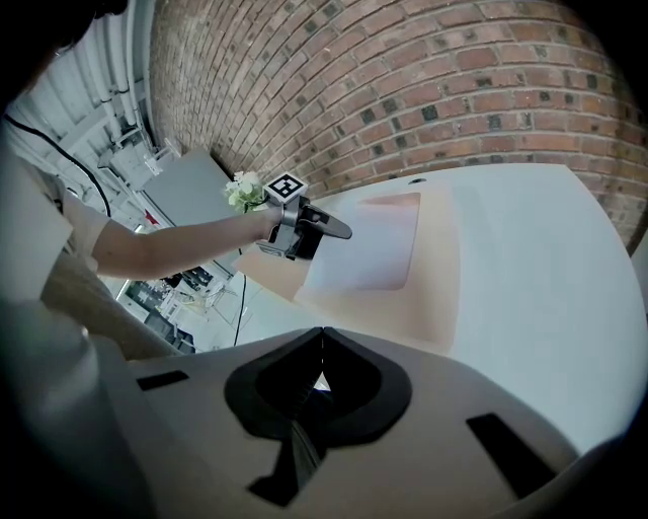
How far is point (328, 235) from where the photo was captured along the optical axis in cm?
31.6

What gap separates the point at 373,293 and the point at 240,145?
1048mm

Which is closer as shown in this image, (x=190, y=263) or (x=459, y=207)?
(x=190, y=263)

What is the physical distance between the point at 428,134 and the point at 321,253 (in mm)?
476

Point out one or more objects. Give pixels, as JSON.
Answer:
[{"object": "folder", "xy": [440, 269]}]

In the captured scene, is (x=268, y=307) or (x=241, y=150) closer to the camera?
(x=268, y=307)

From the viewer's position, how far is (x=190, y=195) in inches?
30.61

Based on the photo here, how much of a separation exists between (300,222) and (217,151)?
1183 mm

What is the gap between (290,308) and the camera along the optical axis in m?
0.345

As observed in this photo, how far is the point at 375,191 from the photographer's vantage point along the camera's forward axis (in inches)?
19.96

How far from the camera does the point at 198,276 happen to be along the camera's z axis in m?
3.476

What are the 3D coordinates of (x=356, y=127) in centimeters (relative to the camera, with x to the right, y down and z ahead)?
(11.2, -43.3, 42.2)

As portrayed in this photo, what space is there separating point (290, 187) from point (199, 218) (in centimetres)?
94.1

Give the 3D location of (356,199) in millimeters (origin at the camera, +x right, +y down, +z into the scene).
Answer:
(124, -209, 543)

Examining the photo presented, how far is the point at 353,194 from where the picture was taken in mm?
591

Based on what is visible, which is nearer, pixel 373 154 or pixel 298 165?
pixel 373 154

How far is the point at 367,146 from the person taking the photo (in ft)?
1.516

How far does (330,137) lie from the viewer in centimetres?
49.5
